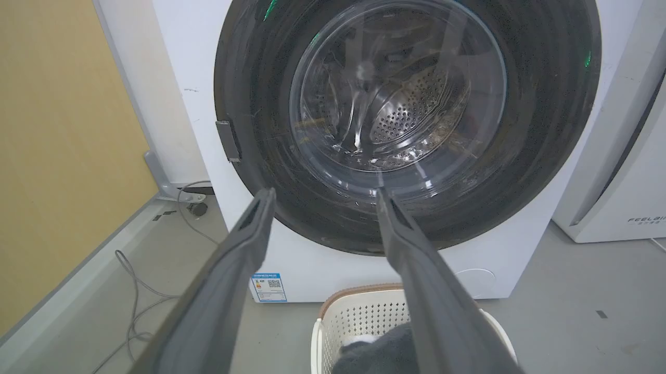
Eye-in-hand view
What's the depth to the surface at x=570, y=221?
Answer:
Around 723 mm.
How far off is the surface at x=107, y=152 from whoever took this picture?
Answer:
Around 795 mm.
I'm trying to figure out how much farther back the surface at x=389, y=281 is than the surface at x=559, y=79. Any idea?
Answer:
Around 256 mm.
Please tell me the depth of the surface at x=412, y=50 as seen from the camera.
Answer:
Around 353 mm.
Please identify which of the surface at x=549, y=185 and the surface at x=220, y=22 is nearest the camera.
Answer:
The surface at x=220, y=22.
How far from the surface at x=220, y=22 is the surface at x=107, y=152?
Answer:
Around 766 mm.
